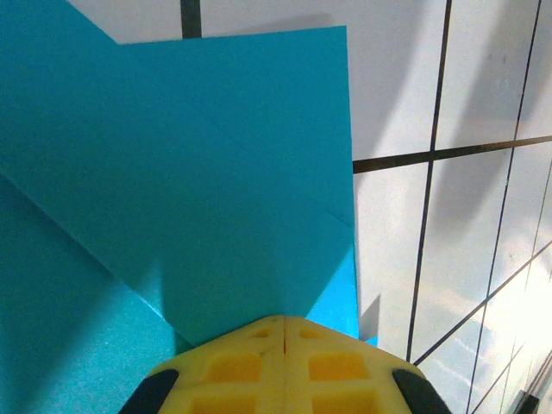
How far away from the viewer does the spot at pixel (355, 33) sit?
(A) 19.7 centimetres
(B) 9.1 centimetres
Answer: (B)
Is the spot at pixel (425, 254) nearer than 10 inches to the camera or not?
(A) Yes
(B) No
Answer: (A)
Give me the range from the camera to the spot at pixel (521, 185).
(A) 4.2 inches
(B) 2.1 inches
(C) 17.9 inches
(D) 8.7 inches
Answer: (D)
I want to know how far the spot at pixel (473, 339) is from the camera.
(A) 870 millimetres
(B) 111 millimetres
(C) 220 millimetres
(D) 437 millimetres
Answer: (C)
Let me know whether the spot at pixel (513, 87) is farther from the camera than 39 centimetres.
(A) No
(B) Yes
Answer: (A)
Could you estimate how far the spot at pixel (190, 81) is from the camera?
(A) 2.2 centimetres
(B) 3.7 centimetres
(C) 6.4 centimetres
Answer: (C)
